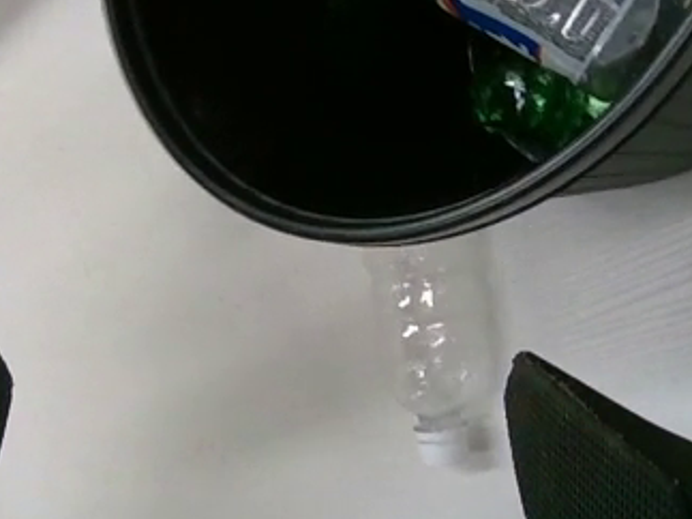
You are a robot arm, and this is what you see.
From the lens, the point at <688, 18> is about 0.21 meters away.
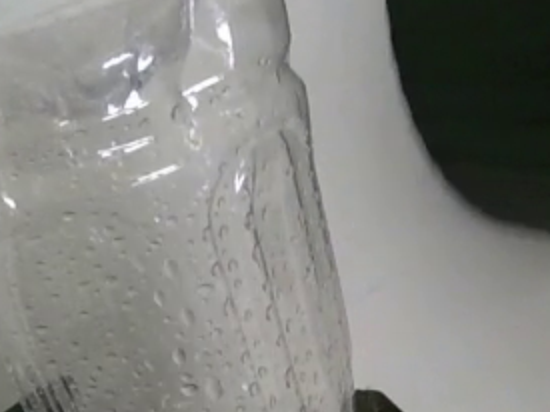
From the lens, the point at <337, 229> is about 0.24 meters away.
